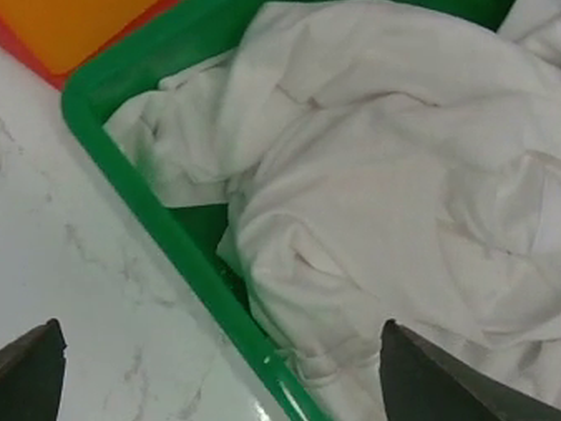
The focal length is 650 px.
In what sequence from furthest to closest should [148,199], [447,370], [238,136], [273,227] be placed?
[238,136], [273,227], [148,199], [447,370]

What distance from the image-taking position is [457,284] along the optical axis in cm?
31.3

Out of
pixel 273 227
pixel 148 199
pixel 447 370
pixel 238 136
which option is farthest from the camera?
pixel 238 136

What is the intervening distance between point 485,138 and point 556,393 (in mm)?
128

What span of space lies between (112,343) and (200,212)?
7.7 centimetres

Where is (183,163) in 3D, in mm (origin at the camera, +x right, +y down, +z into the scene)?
(-46, -22, 304)

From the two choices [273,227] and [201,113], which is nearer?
[273,227]

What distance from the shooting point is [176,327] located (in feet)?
1.023

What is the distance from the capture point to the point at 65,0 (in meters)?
0.315

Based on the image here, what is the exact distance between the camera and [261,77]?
0.300 m

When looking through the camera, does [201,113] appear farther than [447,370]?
Yes

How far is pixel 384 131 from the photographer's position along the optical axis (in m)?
0.284

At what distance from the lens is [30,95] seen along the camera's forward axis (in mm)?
323

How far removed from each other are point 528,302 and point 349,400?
10.8 centimetres

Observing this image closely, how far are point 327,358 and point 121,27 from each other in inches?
7.34

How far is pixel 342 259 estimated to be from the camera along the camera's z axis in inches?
11.42

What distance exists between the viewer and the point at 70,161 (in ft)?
1.049

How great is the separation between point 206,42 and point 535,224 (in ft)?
0.566

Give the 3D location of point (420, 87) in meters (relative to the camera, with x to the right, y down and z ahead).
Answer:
(0.061, -0.054, 0.295)

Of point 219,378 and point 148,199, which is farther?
point 219,378

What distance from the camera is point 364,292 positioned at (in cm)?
29.4

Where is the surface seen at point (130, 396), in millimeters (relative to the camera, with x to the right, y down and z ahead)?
(-72, 89, 301)

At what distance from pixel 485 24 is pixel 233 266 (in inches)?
7.68
